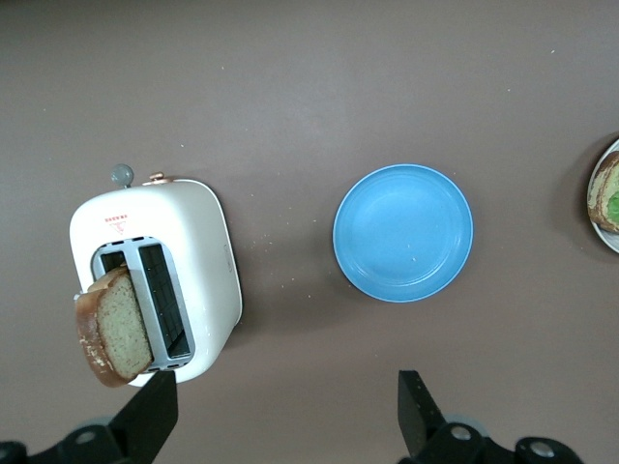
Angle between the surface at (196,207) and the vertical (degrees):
1°
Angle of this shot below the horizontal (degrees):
80°
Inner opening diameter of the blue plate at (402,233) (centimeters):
19 cm
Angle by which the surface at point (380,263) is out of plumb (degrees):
88°
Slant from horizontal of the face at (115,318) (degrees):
88°
